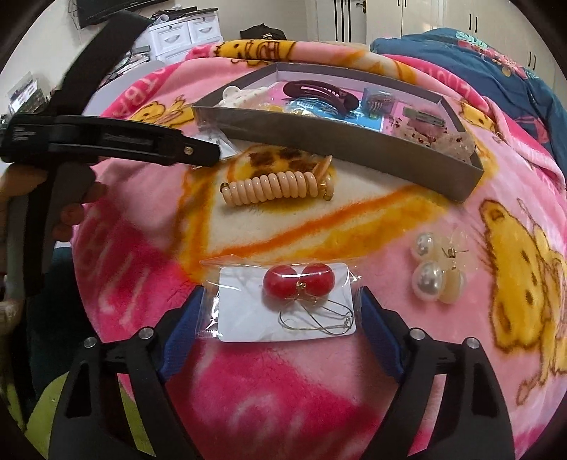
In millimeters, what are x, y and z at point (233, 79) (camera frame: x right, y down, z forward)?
(-102, -326, 369)

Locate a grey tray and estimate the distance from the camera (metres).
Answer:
[354,149], 0.167 metres

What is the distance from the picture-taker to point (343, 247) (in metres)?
0.129

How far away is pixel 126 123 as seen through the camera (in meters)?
0.084

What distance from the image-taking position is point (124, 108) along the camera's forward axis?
1.064ft

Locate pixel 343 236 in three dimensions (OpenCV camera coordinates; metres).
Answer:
(0.039, 0.002, 0.133)

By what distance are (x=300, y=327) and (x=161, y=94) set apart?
522mm

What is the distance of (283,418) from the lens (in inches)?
3.04

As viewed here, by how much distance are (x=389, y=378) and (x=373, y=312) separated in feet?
0.129

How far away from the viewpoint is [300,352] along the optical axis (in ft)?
0.315

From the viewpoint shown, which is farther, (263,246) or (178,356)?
(263,246)

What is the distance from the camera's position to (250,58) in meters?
0.397

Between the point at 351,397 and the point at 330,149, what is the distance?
18.4cm

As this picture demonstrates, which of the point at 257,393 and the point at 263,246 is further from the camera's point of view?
the point at 263,246

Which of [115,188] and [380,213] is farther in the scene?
[115,188]

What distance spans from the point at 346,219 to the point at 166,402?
0.138 m

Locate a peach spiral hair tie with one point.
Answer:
(273, 187)

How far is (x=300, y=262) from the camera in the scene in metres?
0.125

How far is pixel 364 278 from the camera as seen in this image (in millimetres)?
116
